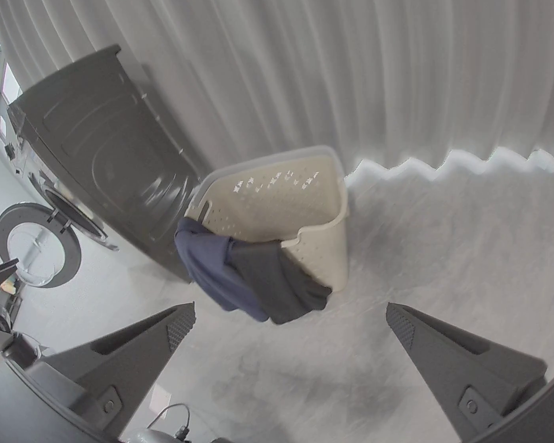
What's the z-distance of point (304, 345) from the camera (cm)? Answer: In camera coordinates, point (304, 345) has a depth of 53.3 cm.
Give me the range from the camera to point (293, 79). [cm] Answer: The distance from the camera to point (293, 79) is 59.5 cm.
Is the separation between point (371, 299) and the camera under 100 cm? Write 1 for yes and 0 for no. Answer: 1
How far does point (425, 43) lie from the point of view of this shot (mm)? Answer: The z-distance from the camera to point (425, 43) is 387 mm.
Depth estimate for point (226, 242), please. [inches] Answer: The camera sees point (226, 242) at a depth of 15.8 in.
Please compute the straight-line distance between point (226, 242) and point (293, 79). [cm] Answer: In the real scene, point (226, 242) and point (293, 79) are separated by 57.5 cm, point to point.
